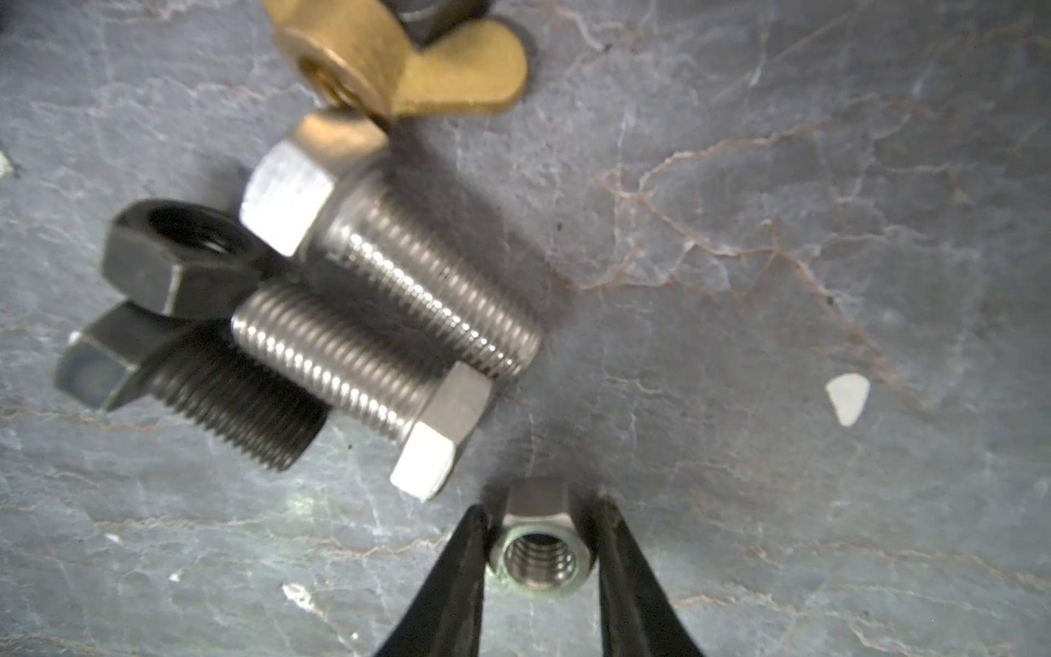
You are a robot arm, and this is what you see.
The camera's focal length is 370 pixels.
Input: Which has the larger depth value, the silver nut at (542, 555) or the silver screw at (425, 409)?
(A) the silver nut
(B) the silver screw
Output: (A)
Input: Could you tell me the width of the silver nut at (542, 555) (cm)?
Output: 2.0 cm
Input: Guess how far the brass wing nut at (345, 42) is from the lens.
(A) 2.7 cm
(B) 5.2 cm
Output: (B)
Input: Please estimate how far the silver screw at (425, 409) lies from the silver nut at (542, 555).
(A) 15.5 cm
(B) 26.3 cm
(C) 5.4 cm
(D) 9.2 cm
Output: (C)
